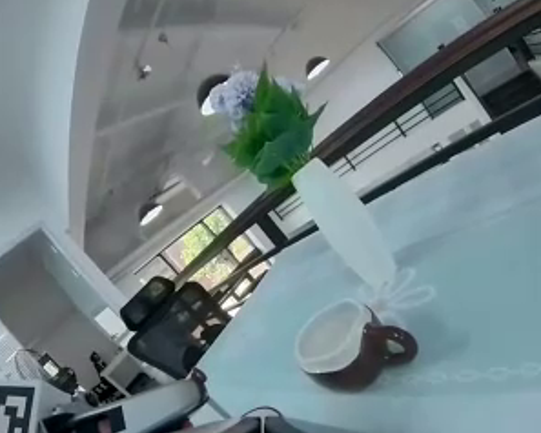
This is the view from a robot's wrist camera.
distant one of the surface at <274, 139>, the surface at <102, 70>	the surface at <102, 70>
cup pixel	<343, 342>
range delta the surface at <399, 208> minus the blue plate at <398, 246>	not in frame
